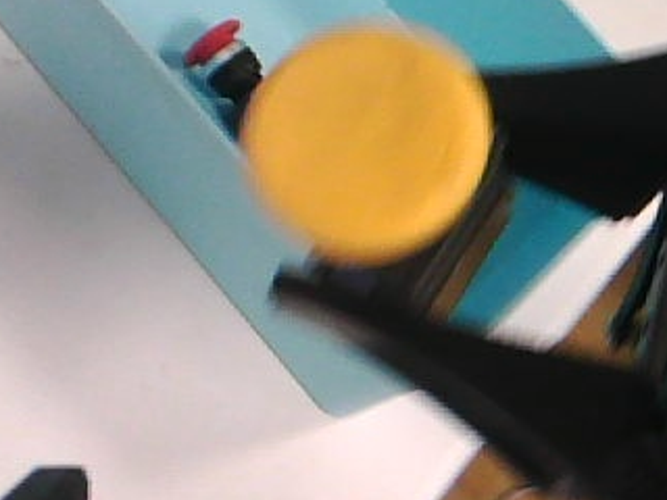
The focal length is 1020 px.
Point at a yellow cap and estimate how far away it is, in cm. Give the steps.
Pixel: (369, 126)
Edge pixels: (287, 224), (458, 53)
Span in the image = √((458 − 287)² + (224 − 53)²) = 242 px
Physical span ≈ 4.0 cm
Depth = focal length × physical span / span in the image = 1020 × 4.0 / 242 = 16.9 cm
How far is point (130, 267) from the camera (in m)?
0.527
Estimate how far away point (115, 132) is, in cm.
52.7
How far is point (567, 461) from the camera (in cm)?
18.9
